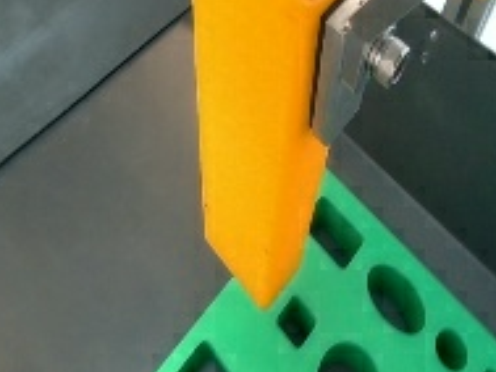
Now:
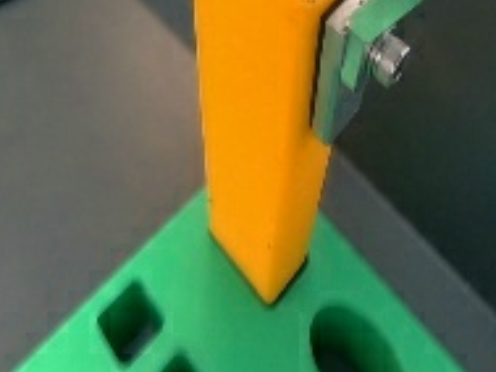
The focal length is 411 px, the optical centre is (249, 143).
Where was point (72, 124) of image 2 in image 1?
[189, 156]
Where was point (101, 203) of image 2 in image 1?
hidden
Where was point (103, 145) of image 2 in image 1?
hidden
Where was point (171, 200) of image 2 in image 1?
hidden
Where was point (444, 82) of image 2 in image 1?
[444, 119]
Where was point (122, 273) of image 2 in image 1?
hidden
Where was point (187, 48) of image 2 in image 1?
hidden
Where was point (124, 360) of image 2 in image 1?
hidden
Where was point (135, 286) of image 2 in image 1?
hidden
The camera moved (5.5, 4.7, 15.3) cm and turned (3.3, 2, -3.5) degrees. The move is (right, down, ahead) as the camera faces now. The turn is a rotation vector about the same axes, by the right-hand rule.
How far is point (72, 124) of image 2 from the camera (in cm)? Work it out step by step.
Same point in image 1: (189, 156)
Lens distortion: small
Without the rotation = (189, 156) rotated by (-3.3, -2, 3.5) degrees = (173, 176)
Parallax in x = 173 - 72 = 101 px
Pixels from centre = 173 - 249 = -76 px
Depth = (focal length * move right - pixels from centre * move ahead) / parallax = (411 * 5.5 - (-76) * 15.3) / 101 = (2260.5 - (-1162.8)) / 101 = 3423.3 / 101 = 33.9 cm
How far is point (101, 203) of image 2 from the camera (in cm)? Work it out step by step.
Same point in image 1: hidden, so can't triangulate
Depth by eye: about 30.0 cm
